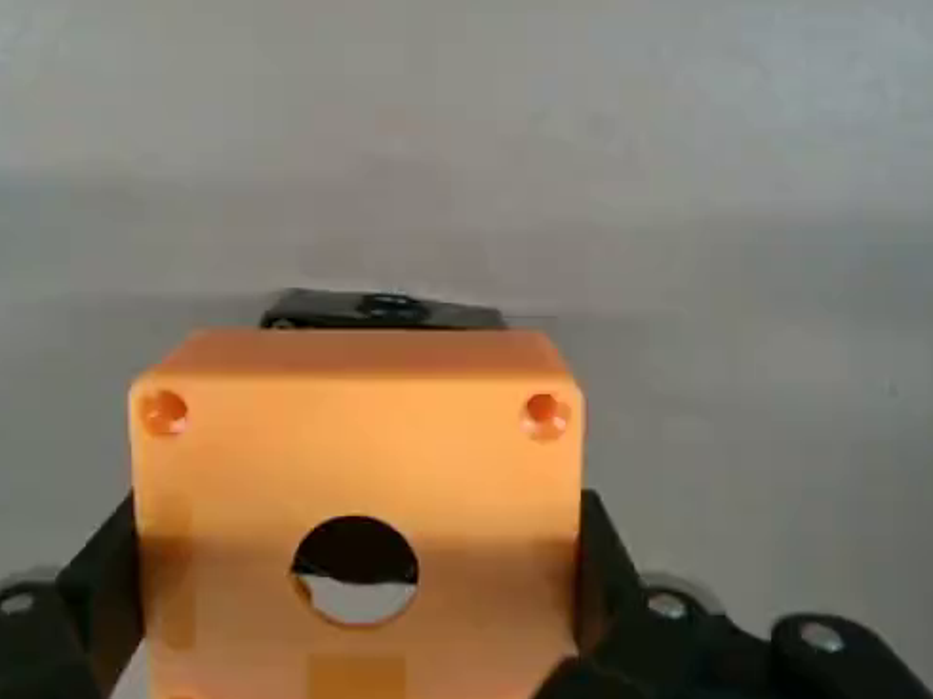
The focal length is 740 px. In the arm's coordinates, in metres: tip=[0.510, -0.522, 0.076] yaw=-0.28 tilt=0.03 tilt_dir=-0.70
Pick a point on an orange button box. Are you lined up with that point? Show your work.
Orange button box: at (355, 515)
Where the gripper would land: (369, 507)
Error right in the image ≈ -0.001 m
Error up in the image ≈ 0.013 m
Image right, in the arm's axes = (cos(yaw), sin(yaw)) = (cos(-0.28), sin(-0.28)) = (0.961, -0.276)
Image up, in the arm's axes = (-sin(yaw), cos(yaw)) = (0.276, 0.961)
Move = error right × image right + error up × image up = -0.001 × (0.961, -0.276) + 0.013 × (0.276, 0.961) = (0.003, 0.013) m
Goal = tip + move = (0.510, -0.522) + (0.003, 0.013) = (0.513, -0.509) m
Distance to move = √(0.003² + 0.013²) = 0.013 m
Lined up (within 0.02 m)? 0.013 < 0.02, so yes
